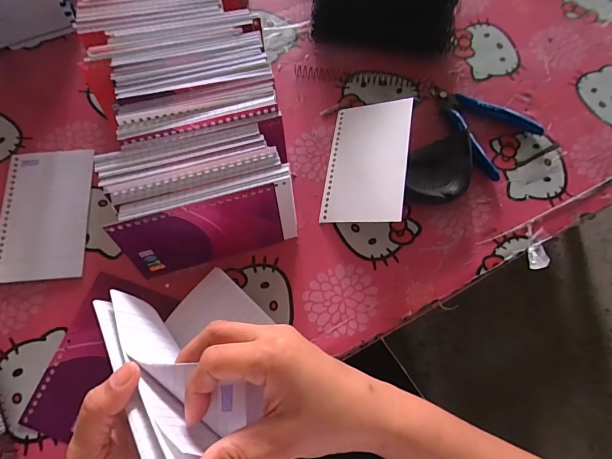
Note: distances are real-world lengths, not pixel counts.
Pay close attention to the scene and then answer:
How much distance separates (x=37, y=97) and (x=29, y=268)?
0.194m

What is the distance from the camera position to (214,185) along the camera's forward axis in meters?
0.284

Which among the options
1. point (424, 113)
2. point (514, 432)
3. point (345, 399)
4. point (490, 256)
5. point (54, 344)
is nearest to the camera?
point (345, 399)

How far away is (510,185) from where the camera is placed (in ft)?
1.230

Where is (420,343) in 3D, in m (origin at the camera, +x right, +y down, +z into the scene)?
(0.349, 0.349, 1.124)

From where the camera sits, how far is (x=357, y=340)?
1.061 feet

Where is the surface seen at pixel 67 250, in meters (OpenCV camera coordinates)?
(-0.218, 0.019, 0.336)

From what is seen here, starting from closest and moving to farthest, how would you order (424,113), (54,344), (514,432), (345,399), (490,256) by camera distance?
(345,399)
(54,344)
(490,256)
(424,113)
(514,432)

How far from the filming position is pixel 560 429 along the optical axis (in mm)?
1085

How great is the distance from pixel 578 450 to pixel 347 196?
122.2 centimetres

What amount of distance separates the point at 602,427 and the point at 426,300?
1153 millimetres

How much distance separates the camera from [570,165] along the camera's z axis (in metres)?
0.384

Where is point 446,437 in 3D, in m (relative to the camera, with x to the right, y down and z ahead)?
(0.086, 0.126, 0.224)

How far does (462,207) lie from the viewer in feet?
1.199

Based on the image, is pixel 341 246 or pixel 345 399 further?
pixel 341 246

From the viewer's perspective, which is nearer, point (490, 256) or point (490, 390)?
point (490, 256)

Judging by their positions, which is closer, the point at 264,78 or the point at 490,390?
the point at 264,78

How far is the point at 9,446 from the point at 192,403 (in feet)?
0.647

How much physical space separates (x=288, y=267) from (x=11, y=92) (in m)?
0.362

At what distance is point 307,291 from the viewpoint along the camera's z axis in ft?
1.103

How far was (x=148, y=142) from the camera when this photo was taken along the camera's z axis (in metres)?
0.294

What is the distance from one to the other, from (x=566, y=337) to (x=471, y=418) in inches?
16.02

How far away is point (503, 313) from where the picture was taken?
119.8 cm
